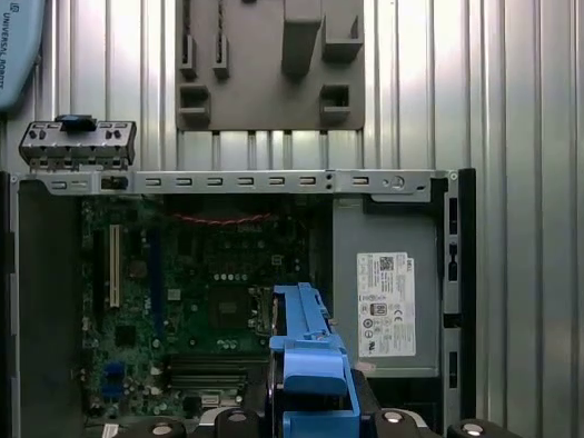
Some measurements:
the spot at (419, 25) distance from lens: 49.3 cm.
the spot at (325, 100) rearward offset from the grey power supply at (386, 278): 14.1 cm.
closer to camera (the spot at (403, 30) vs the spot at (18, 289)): The spot at (18, 289).
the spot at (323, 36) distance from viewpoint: 47.2 cm.
